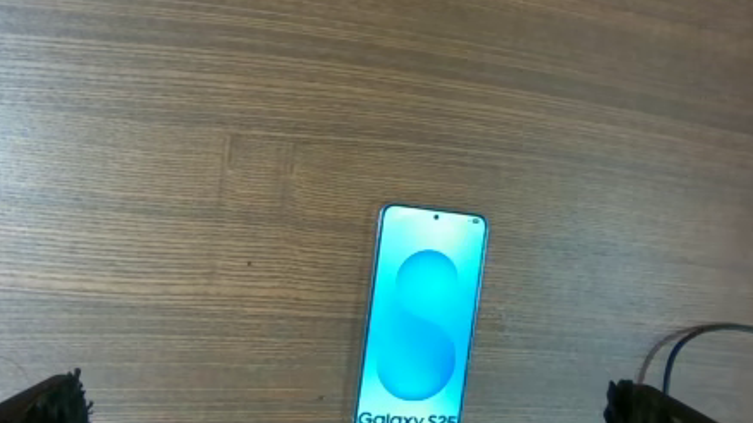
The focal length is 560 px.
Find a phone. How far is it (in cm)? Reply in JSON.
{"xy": [432, 239], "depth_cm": 34.4}
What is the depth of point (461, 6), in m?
0.351
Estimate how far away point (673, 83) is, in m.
0.389
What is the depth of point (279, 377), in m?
0.335
